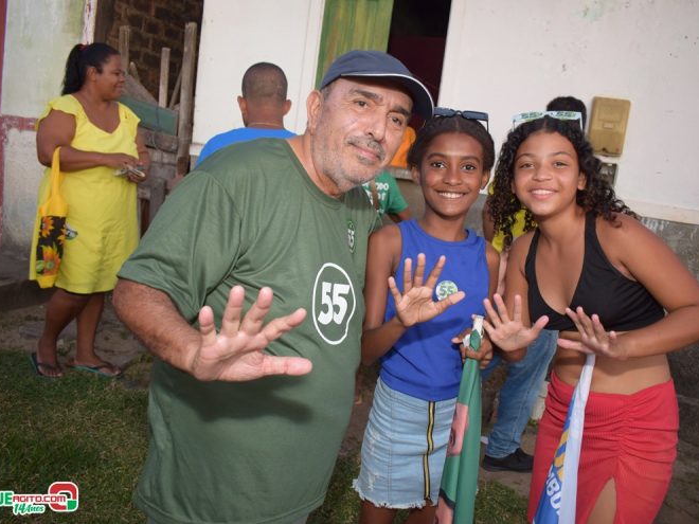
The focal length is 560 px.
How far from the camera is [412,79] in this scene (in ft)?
5.68

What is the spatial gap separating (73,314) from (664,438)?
3.72 m

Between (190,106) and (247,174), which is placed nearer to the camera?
(247,174)

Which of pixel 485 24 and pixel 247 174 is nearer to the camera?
pixel 247 174

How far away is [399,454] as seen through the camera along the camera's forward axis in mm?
2194

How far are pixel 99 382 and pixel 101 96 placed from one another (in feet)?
6.61

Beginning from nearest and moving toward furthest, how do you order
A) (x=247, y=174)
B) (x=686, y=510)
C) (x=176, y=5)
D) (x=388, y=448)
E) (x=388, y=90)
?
(x=247, y=174) < (x=388, y=90) < (x=388, y=448) < (x=686, y=510) < (x=176, y=5)

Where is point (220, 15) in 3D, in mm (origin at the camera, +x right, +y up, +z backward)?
(-1288, 2473, -5657)

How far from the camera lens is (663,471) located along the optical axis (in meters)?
1.97

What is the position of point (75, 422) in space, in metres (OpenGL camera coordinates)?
(-1.64, -0.97, -3.41)

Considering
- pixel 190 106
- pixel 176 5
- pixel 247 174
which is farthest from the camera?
pixel 176 5

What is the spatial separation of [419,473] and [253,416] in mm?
973

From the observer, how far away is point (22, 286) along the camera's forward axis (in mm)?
5521

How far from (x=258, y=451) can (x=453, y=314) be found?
3.29ft

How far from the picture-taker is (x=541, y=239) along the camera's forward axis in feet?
7.39

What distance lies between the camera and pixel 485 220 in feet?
11.7

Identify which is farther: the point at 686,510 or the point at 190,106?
the point at 190,106

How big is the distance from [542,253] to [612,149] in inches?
115

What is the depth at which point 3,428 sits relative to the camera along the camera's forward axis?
3.22 meters

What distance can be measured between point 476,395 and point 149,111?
5304 millimetres

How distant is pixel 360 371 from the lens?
4.60 meters

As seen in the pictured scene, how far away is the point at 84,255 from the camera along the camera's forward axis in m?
3.93

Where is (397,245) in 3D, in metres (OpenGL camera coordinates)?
(0.19, 0.07, -2.21)
